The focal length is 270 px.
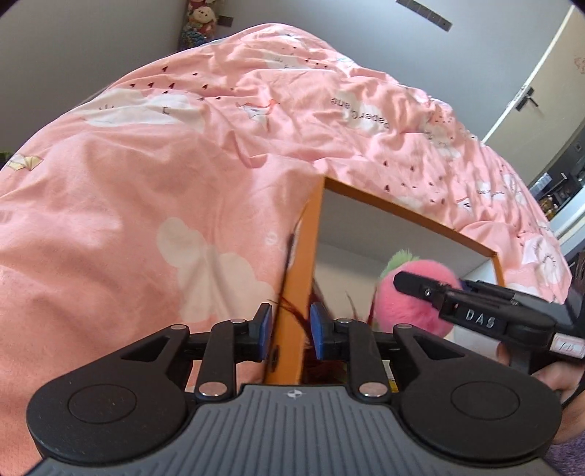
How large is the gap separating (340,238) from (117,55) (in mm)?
1711

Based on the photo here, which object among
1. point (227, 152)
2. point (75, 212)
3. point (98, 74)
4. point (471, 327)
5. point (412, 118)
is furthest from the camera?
point (98, 74)

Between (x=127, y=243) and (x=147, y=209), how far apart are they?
0.224 ft

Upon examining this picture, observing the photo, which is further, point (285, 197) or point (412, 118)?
point (412, 118)

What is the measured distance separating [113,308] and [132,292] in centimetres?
2.2

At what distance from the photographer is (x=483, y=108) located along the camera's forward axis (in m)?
1.58

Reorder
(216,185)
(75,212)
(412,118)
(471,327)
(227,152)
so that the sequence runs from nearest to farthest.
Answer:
(471,327) → (75,212) → (216,185) → (227,152) → (412,118)

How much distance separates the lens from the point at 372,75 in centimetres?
89.9

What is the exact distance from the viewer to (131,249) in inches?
7.57

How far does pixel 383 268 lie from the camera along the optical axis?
1.308ft

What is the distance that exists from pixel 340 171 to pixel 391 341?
1.271 ft

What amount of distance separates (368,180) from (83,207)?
409 millimetres

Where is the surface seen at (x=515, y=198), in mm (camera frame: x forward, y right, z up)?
(821, 895, 189)

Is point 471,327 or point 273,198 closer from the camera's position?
point 471,327

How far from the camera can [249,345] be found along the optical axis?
9.5 cm

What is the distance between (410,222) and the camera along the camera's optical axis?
1.059 ft

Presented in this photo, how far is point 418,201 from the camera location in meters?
0.46

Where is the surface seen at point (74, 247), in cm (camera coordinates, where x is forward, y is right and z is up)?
(14.9, -15.6, -0.2)

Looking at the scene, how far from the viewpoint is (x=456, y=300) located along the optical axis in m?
0.16

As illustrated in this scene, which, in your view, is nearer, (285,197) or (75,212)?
(75,212)

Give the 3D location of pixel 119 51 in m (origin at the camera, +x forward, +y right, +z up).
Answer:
(1.056, -1.032, 1.145)

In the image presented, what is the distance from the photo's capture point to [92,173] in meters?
0.20

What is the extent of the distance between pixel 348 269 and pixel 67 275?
0.33m
